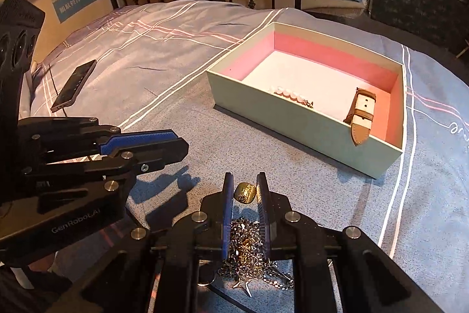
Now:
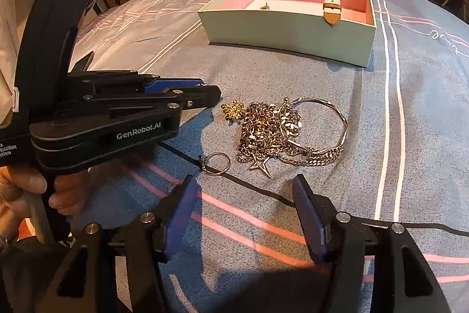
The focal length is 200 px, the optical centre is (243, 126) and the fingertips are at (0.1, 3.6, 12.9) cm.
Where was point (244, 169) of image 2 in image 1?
[228, 285]
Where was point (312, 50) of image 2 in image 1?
[326, 152]
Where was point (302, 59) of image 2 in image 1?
[312, 160]
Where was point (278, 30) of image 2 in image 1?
[294, 123]
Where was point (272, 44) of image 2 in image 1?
[283, 132]
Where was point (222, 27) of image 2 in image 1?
[230, 96]
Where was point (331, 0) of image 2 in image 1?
[365, 104]
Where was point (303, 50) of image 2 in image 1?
[316, 148]
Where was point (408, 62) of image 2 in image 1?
[419, 172]
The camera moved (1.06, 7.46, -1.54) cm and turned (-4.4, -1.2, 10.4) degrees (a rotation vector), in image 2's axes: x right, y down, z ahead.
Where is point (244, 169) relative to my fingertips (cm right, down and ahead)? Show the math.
Match in image 1: (228, 285)
Lens distortion: too large to triangulate
Estimated depth ≈ 13.4 cm
Right of the camera = (x - centre x) × depth / focal length = (244 - 243) × 13.4 / 200 = 0.1 cm
Down from the camera = (y - centre y) × depth / focal length = (169 - 126) × 13.4 / 200 = 2.9 cm
From the fingertips = (right, down, depth) - fingertips = (0.1, 2.9, 13.4) - (0.1, 3.6, 12.9) = (0.0, -0.7, 0.5) cm
If I closed now, would that point be between the fingertips? maybe
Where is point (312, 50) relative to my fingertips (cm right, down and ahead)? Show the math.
Match in image 1: (326, 152)
Lens distortion: too large to triangulate
Estimated depth ≈ 18.8 cm
Right of the camera ≈ 7.1 cm
Down from the camera ≈ -7.9 cm
From the fingertips = (right, down, depth) - fingertips = (7.1, -7.9, 18.8) - (0.1, 3.6, 12.9) = (7.0, -11.5, 5.9) cm
If I closed now, would that point be between the fingertips? no
